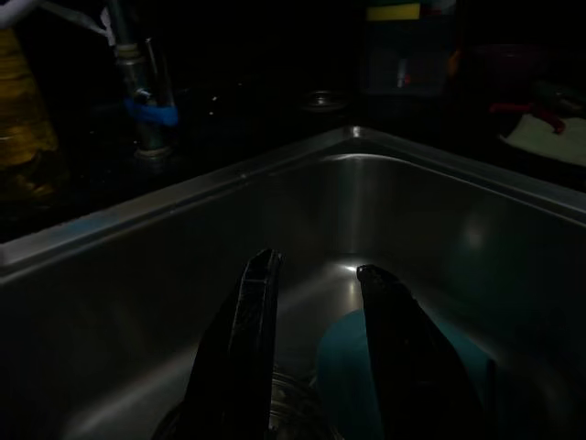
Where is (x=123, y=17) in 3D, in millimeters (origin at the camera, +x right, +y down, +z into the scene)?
(-152, -177, 324)

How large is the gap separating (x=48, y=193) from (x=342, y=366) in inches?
12.97

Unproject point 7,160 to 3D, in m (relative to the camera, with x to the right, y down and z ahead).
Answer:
(-0.260, -0.051, 0.331)

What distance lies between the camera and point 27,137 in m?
0.329

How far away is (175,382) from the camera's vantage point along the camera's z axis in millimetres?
394

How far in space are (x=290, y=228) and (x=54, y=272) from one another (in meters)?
0.250

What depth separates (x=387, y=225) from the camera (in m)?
0.477

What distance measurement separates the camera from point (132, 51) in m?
0.335

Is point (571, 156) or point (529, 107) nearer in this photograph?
point (571, 156)

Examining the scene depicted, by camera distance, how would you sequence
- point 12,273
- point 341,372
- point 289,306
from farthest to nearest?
1. point 289,306
2. point 341,372
3. point 12,273

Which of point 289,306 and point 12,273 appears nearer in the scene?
point 12,273

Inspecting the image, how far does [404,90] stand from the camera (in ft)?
1.828

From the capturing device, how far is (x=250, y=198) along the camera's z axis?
409 mm

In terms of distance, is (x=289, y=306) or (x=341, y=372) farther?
(x=289, y=306)

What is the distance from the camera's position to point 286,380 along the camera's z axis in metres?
0.366

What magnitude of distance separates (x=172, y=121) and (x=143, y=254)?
0.421ft

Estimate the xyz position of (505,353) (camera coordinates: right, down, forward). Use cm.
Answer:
(23.8, 15.3, 40.8)

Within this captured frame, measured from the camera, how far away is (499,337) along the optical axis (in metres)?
0.413

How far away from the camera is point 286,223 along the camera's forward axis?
450mm

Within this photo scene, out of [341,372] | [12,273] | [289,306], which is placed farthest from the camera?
[289,306]

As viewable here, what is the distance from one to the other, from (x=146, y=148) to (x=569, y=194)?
417 millimetres

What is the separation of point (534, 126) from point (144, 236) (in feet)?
1.417

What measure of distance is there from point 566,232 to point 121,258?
1.337 ft
